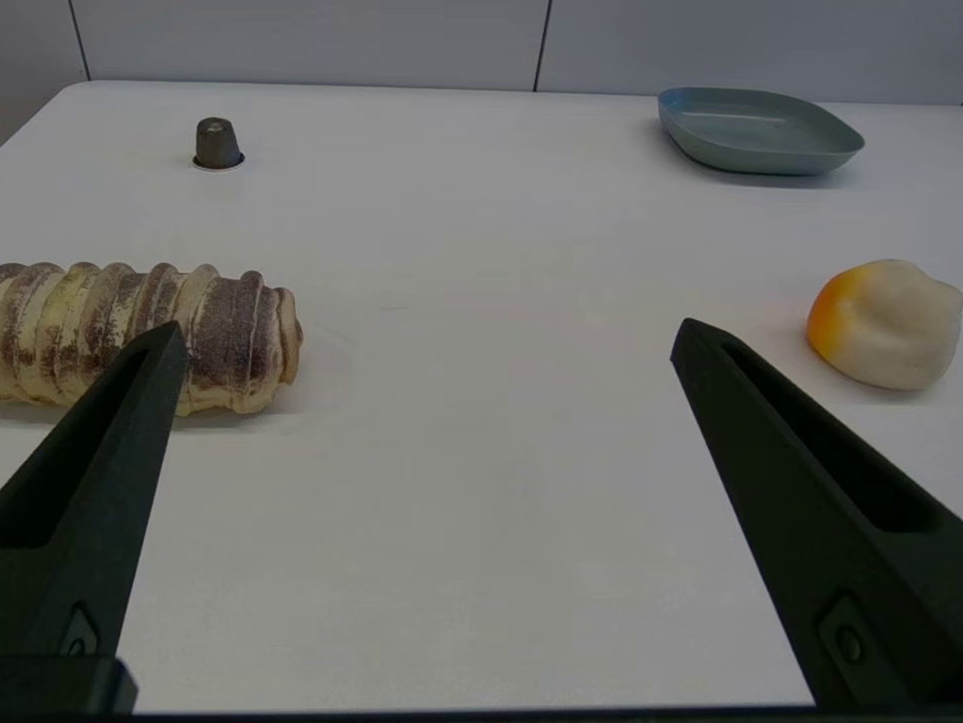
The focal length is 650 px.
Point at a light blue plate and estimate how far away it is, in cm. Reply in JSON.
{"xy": [752, 132], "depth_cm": 51.8}
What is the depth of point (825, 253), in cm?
38.4
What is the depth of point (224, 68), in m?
0.565
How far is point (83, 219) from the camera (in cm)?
38.1
